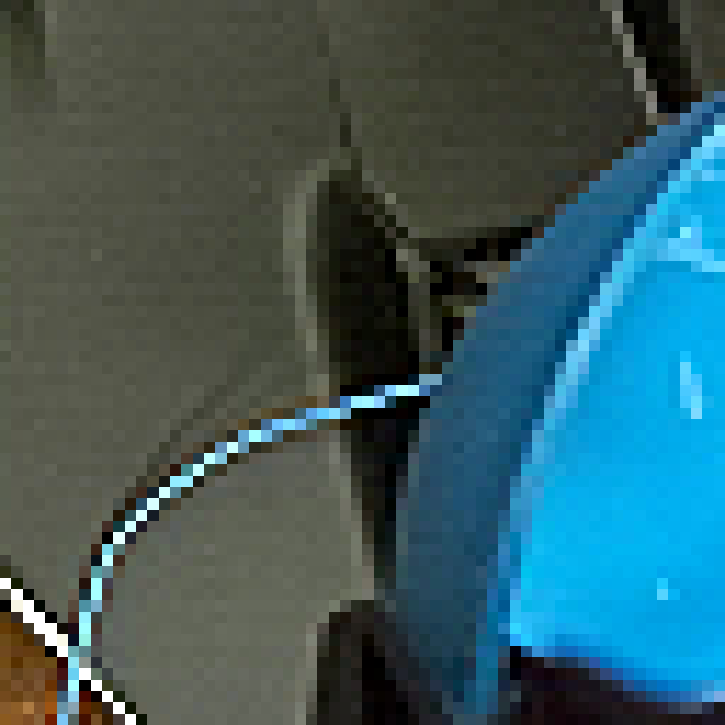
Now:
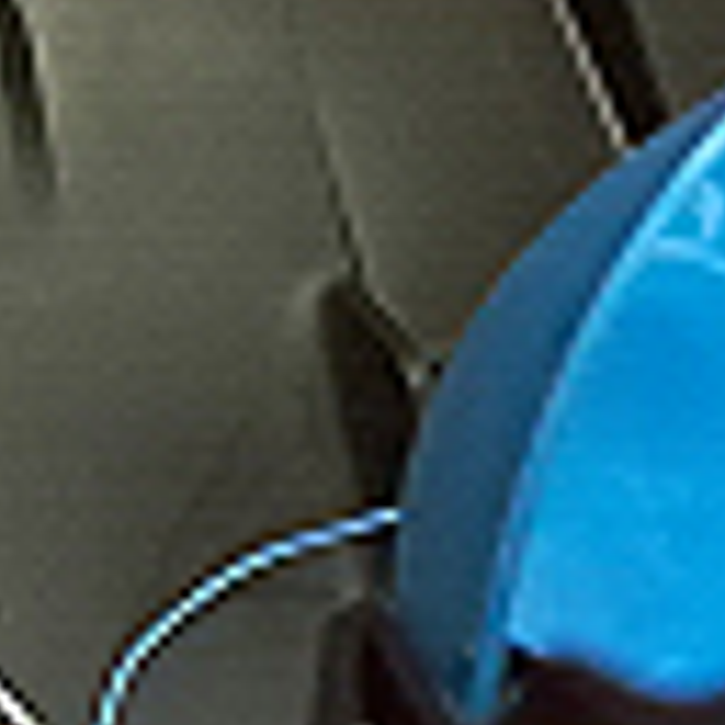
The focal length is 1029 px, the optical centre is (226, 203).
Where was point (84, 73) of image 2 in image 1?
out of view
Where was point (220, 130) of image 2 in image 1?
[219, 14]
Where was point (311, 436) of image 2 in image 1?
[305, 323]
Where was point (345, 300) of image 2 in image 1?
[345, 192]
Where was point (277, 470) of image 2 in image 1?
[270, 356]
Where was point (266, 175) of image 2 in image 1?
[264, 62]
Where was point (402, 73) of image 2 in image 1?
out of view
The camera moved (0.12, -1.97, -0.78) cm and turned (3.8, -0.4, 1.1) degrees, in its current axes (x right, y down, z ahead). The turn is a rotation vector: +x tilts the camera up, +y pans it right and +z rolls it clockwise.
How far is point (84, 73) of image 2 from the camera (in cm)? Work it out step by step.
Match in image 1: out of view, so can't triangulate
Depth ≈ 45.9 cm
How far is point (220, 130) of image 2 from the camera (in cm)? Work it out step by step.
Match in image 1: (219, 14)
Lens distortion: small
With the camera's turn undone = (219, 14) rotated by (-3.8, 0.4, -1.1) degrees = (223, 84)
Shift in y = 84 - 130 = -46 px
Pixels from centre = 84 - 203 = -119 px
Depth = (focal length * move down - pixels from centre * move ahead) / shift = (1029 * (-1.97) - (-119) * (-0.78)) / (-46) = (-2027.13 - 92.82) / (-46) = -2119.95 / (-46) = 46.1 cm
